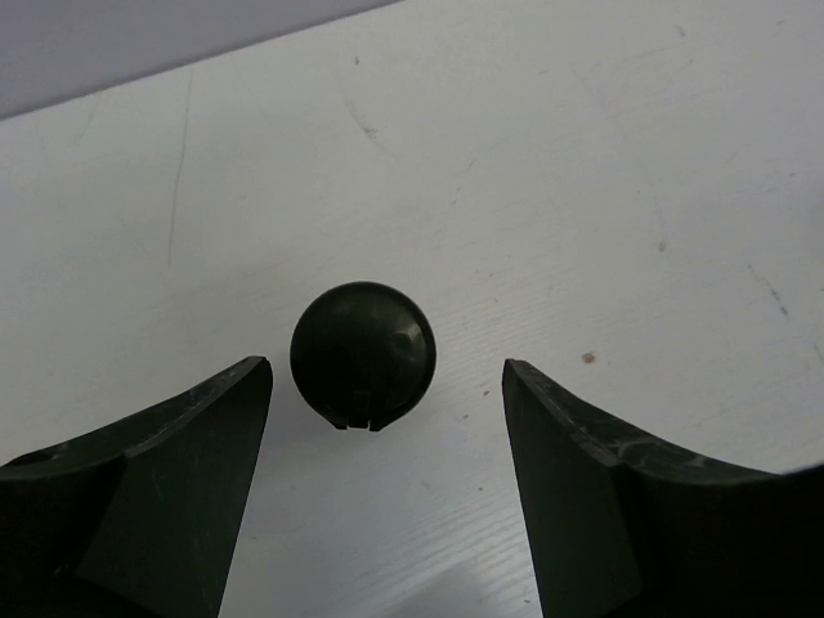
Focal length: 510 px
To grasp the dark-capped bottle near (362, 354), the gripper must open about 40 mm.
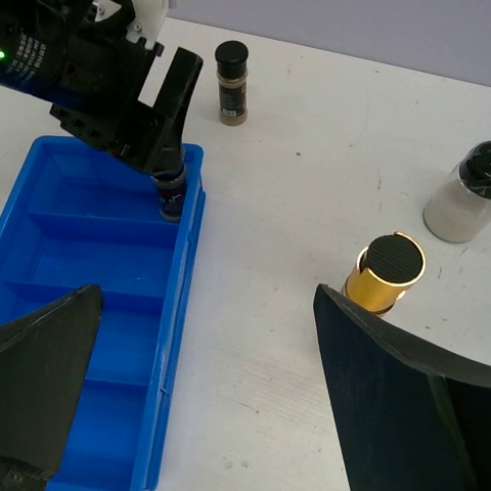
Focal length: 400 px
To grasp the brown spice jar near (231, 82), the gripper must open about 36 mm.
